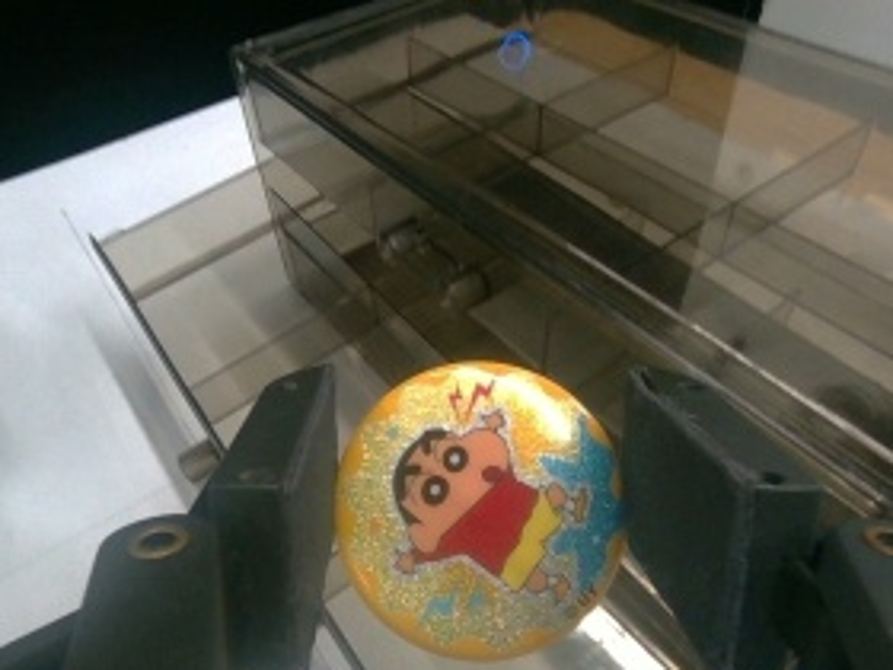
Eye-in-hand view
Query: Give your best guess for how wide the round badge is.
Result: around 3.6 cm
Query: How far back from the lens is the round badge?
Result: around 8.5 cm
